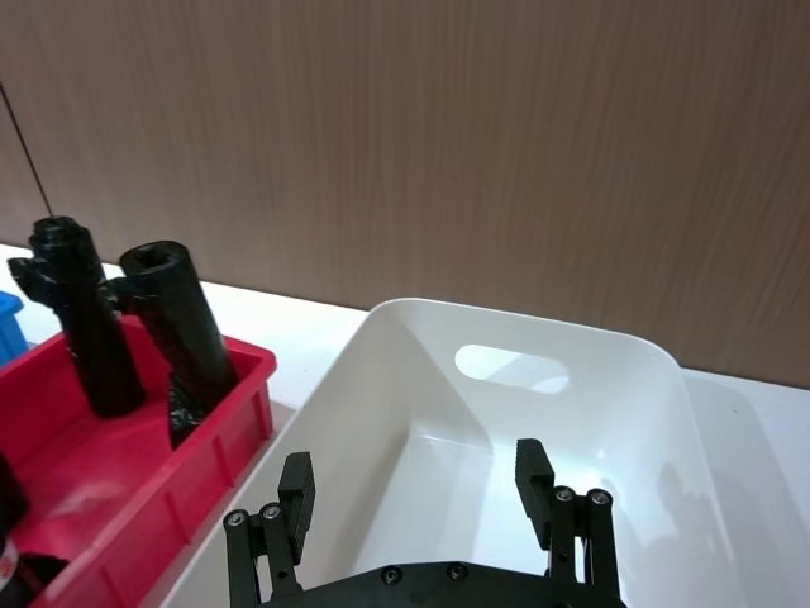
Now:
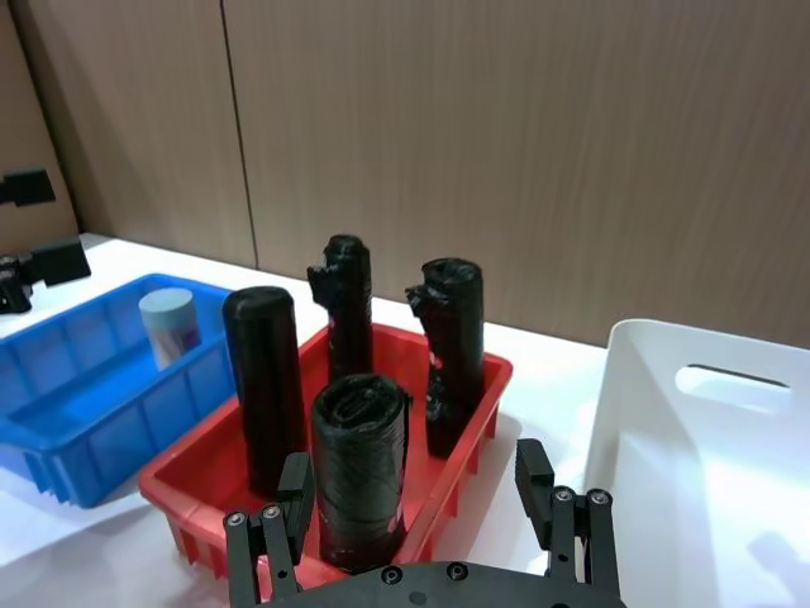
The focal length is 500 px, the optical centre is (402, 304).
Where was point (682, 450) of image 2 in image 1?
[474, 439]
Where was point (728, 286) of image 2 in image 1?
[541, 251]
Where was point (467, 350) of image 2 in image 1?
[195, 348]
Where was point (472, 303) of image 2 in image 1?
[185, 295]
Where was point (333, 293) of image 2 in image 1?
[45, 290]
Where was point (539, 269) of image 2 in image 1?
[354, 240]
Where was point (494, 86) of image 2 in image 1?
[270, 30]
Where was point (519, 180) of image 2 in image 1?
[316, 140]
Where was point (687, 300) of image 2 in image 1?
[504, 268]
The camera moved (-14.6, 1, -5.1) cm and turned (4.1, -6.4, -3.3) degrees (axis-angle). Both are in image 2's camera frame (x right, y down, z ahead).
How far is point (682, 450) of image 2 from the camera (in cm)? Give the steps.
Same point in image 1: (474, 439)
Lens distortion: small
Without the rotation = (474, 439) rotated by (-4.1, 6.4, 3.3) degrees = (525, 488)
Parallax in x = 525 - 682 = -157 px
Pixels from centre = 525 - 402 = 123 px
Depth = (focal length * move right - pixels from centre * move ahead) / parallax = (500 * (-14.6) - 123 * (-5.1)) / (-157) = (-7300 - (-627.3)) / (-157) = -6672.7 / (-157) = 42.5 cm
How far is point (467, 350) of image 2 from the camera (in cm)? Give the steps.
Same point in image 1: (195, 348)
Lens distortion: small
Without the rotation = (195, 348) rotated by (-4.1, 6.4, 3.3) degrees = (253, 372)
Parallax in x = 253 - 467 = -214 px
Pixels from centre = 253 - 402 = -149 px
Depth = (focal length * move right - pixels from centre * move ahead) / parallax = (500 * (-14.6) - (-149) * (-5.1)) / (-214) = (-7300 - 759.9) / (-214) = -8059.9 / (-214) = 37.7 cm
